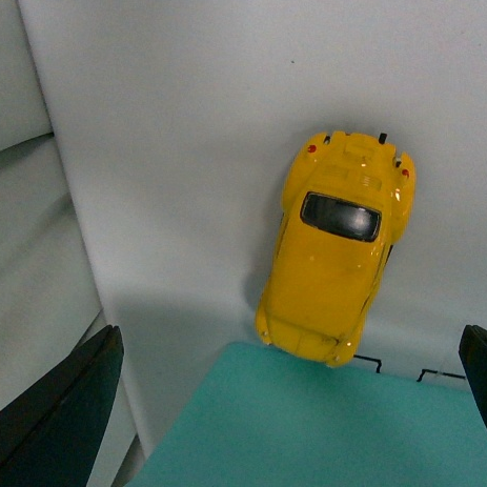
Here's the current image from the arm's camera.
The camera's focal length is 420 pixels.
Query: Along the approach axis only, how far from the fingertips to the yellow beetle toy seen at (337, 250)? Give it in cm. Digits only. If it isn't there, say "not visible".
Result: 4.3
